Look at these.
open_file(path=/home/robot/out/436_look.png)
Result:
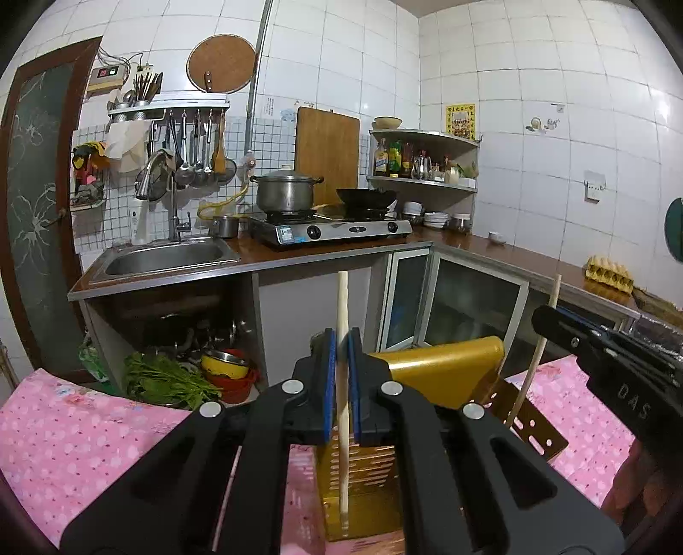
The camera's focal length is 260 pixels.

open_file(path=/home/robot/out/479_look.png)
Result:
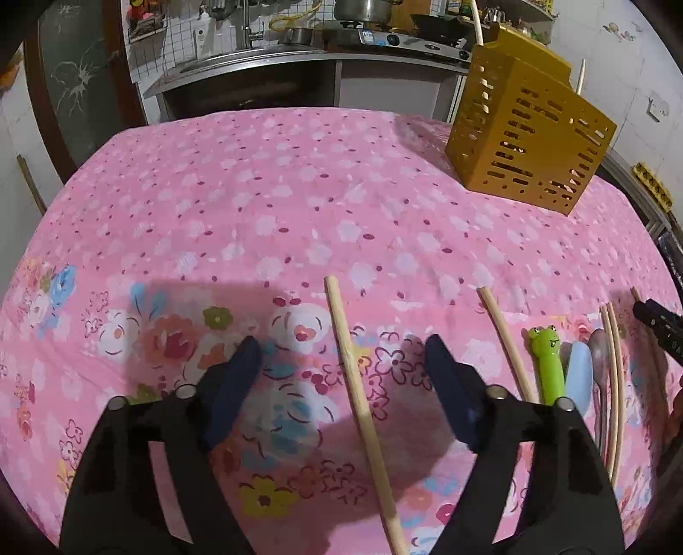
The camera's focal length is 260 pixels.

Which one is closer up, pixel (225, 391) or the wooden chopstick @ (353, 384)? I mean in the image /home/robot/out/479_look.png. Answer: pixel (225, 391)
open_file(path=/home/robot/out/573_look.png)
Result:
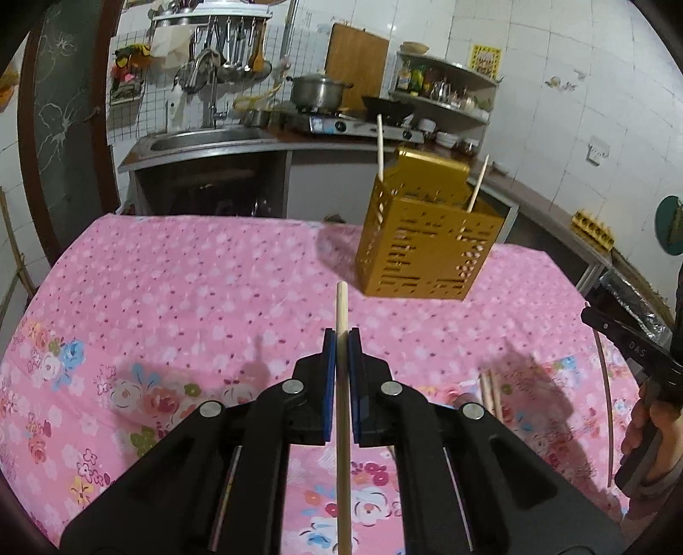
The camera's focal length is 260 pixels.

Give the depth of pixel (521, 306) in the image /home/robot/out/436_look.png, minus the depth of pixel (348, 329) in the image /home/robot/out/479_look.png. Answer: 81.6 cm
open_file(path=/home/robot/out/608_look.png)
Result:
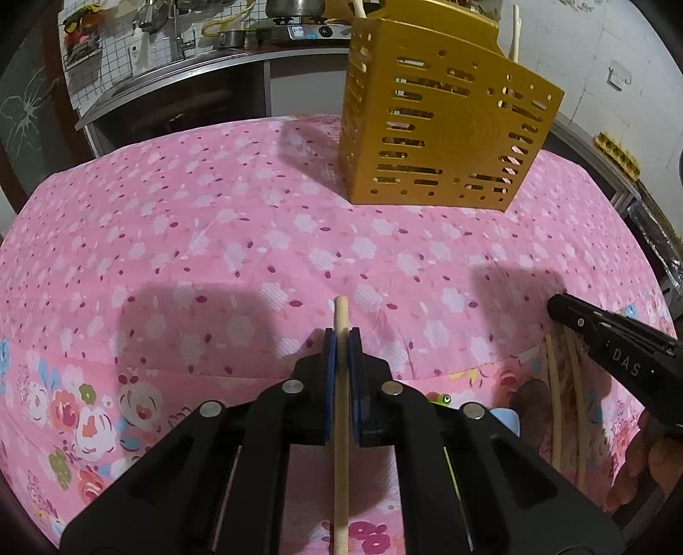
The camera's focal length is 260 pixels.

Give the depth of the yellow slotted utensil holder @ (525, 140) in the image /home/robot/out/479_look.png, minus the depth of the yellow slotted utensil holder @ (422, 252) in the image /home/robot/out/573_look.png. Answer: -12.7 cm
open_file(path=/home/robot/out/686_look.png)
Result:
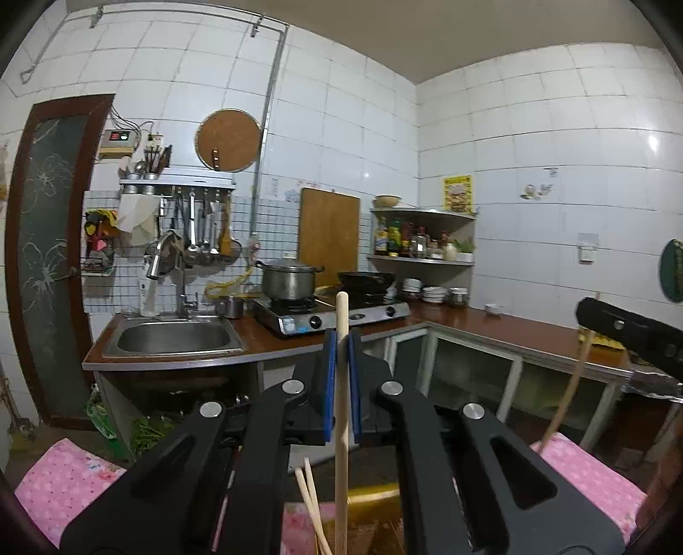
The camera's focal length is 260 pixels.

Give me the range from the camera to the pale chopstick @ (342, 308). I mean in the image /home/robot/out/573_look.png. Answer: 13.4 cm
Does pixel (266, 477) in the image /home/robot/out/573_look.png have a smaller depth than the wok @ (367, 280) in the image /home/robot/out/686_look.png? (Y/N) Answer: Y
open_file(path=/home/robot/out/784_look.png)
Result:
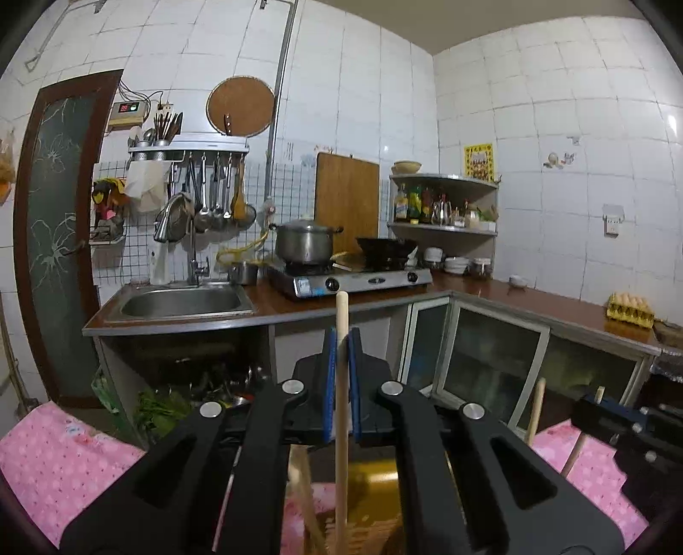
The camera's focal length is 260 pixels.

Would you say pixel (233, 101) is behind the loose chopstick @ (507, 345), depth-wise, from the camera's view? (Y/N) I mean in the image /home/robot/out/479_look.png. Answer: Y
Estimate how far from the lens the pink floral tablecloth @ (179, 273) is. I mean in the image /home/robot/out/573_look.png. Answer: 28.8 cm
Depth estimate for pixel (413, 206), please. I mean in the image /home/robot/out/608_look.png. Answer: 19.3 cm
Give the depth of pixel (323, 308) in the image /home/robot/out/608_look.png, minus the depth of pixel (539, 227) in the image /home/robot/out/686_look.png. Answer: -115.8 cm
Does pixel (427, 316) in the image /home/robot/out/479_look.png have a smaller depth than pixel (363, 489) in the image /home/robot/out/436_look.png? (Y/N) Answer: Y
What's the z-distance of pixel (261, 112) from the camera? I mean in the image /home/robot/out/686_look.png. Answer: 126.5 cm
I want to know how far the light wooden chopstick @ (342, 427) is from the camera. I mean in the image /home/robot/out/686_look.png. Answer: 10.4 cm
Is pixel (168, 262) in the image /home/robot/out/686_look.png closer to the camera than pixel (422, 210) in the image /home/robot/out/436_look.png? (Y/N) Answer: Y
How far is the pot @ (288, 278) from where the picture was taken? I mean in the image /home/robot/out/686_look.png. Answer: 109.5 cm
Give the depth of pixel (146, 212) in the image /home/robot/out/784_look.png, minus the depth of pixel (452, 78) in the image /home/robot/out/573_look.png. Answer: -49.9 cm
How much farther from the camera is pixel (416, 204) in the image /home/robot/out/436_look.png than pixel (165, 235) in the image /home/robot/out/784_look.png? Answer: 94.7 cm
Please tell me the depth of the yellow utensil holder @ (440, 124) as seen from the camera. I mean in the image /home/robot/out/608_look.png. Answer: 13.9 cm
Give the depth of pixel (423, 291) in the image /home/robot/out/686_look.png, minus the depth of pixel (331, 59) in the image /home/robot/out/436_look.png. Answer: 63.9 cm
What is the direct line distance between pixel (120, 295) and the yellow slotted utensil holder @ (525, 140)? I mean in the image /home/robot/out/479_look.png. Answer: 32.4 cm
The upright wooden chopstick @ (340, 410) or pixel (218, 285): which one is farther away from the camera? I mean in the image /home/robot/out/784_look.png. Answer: pixel (218, 285)
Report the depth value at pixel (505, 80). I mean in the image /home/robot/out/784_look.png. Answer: 125.4 cm
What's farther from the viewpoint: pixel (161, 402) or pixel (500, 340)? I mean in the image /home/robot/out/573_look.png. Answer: pixel (500, 340)
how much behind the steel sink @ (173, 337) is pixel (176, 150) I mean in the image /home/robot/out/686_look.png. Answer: 20.5 cm
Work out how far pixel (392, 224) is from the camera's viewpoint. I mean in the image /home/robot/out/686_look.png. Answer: 176.7 cm
